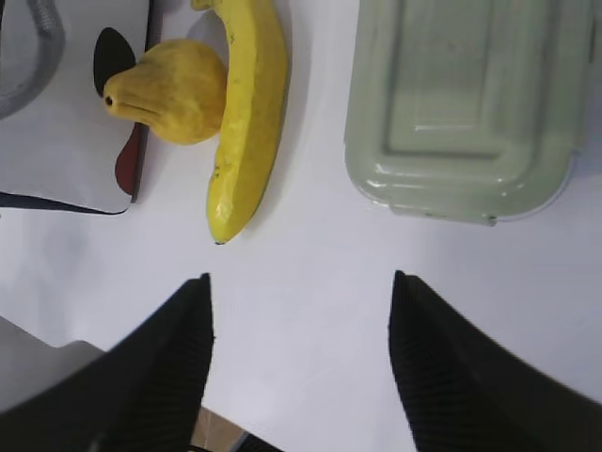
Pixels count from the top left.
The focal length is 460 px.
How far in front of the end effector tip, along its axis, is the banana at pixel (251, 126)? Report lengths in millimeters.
197 mm
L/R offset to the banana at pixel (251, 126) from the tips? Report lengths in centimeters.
2.7 cm left
